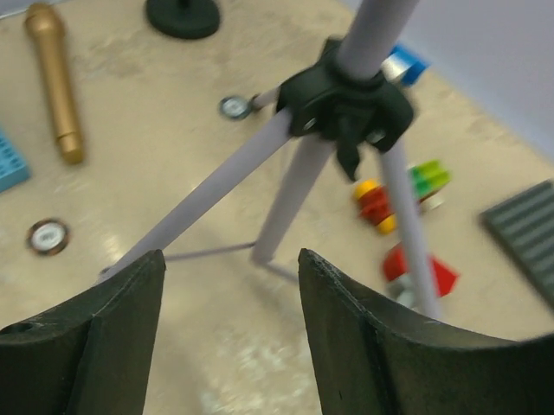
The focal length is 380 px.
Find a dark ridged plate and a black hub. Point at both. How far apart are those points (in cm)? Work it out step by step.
Dark ridged plate: at (544, 242), depth ~ 42.6 cm
Black hub: at (344, 108), depth ~ 16.0 cm
Offset in the image plane ~ 31.9 cm
Depth offset = 42.6 - 16.0 = 26.6 cm
Distance = sqrt(offset in the image plane**2 + depth offset**2) = sqrt(31.9**2 + 26.6**2) = 41.5 cm
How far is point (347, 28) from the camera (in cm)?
61.3
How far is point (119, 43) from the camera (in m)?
0.52
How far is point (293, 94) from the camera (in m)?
0.16
